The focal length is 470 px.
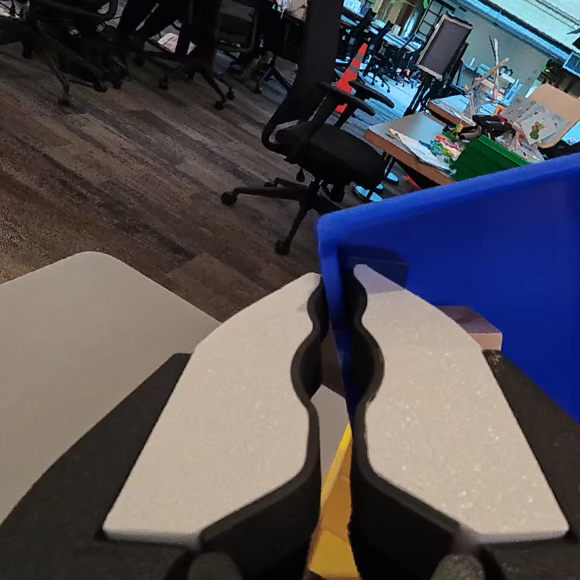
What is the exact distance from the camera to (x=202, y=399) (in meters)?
0.085

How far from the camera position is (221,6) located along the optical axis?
2959mm

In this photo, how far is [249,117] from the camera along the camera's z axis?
358.5 centimetres

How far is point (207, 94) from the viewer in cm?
356.4

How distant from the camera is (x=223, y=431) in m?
0.078

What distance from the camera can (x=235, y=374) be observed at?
0.090 meters

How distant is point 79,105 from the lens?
2484 mm

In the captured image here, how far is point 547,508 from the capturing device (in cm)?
6.1

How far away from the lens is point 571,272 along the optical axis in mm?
213

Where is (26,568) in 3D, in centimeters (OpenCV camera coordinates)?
(-3.2, 3.5, 6.2)
